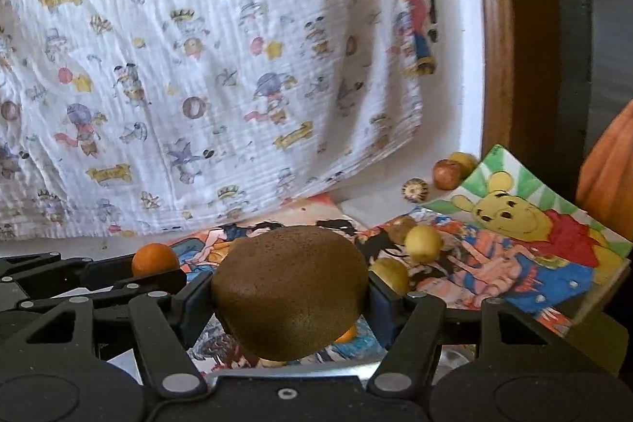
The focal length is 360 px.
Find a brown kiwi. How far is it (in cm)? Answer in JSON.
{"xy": [290, 289], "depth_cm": 11.2}
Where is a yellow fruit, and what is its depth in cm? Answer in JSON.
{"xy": [424, 243], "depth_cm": 49.5}
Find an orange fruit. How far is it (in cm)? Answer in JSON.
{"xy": [153, 258], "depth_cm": 22.4}
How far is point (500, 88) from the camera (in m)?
0.62
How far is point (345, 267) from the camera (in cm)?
11.9
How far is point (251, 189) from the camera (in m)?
0.60
